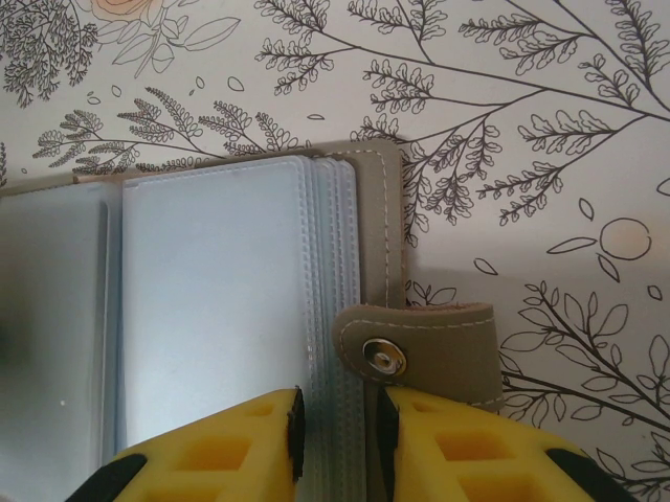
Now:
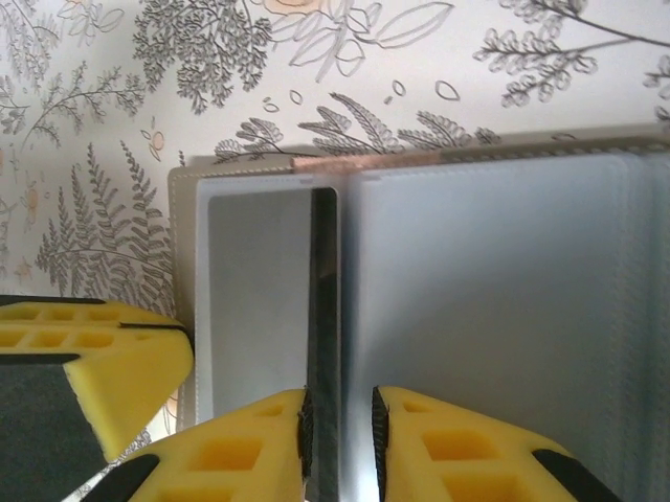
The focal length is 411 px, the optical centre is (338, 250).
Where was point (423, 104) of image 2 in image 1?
[218, 94]
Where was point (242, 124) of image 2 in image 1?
[66, 116]
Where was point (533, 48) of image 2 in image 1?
[294, 52]
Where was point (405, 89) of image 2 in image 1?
[205, 83]
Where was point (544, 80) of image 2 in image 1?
[302, 75]
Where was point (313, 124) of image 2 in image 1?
[130, 114]
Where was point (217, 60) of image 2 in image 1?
[46, 58]
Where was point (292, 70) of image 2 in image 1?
[114, 68]
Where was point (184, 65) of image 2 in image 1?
[13, 62]
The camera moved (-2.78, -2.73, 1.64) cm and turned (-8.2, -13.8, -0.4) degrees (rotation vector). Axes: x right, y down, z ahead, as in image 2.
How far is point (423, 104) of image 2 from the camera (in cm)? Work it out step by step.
In image 1: (218, 94)
Lens distortion: small
With the camera's turn undone = (218, 94) rotated by (8.2, 13.8, 0.4) degrees = (317, 30)
Disparity in x = 317 - 423 = -106 px
Pixels from centre = 317 - 338 = -21 px
Depth = (focal length * move right - pixels from centre * move ahead) / disparity = (411 * (-2.78) - (-21) * 1.64) / (-106) = (-1142.58 - (-34.44)) / (-106) = -1108.14 / (-106) = 10.5 cm
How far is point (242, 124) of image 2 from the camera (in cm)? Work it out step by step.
In image 1: (66, 116)
Lens distortion: small
With the camera's turn undone = (66, 116) rotated by (8.2, 13.8, 0.4) degrees = (182, 66)
Disparity in x = 182 - 242 = -60 px
Pixels from centre = 182 - 338 = -156 px
Depth = (focal length * move right - pixels from centre * move ahead) / disparity = (411 * (-2.78) - (-156) * 1.64) / (-60) = (-1142.58 - (-255.84)) / (-60) = -886.74 / (-60) = 14.8 cm
